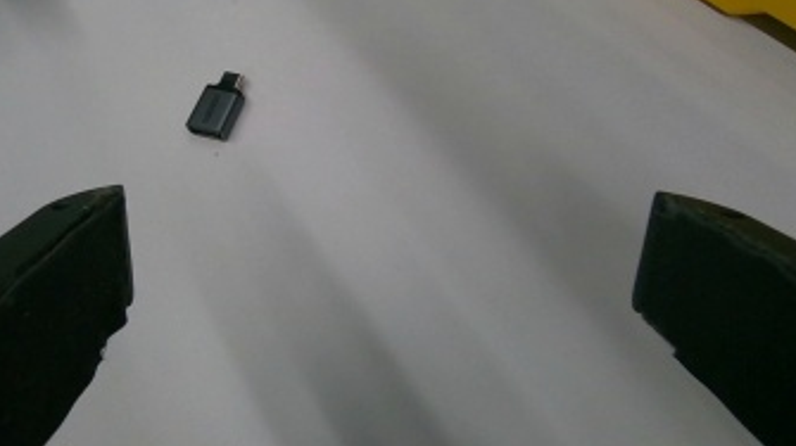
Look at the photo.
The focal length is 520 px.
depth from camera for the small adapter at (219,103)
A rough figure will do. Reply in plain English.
The estimated depth of the small adapter at (219,103) from the camera is 7 in.
